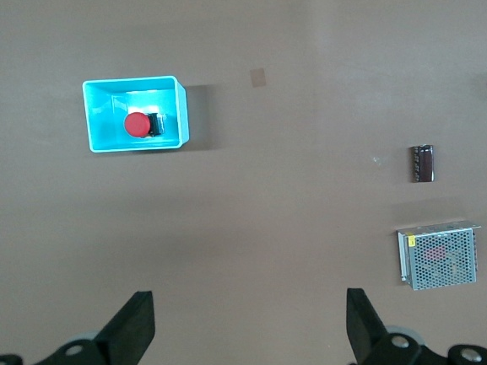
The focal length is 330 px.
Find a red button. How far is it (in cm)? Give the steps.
Pixel: (136, 123)
Endpoints: (124, 124), (150, 124)
Apparent size = 150 - 124 = 26 px
Physical size ≈ 4.0 cm
Depth = focal length × physical size / apparent size = 330 × 4.0 / 26 = 50.8 cm
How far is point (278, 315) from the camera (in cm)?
61.2
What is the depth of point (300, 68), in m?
0.553
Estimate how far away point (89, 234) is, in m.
0.596
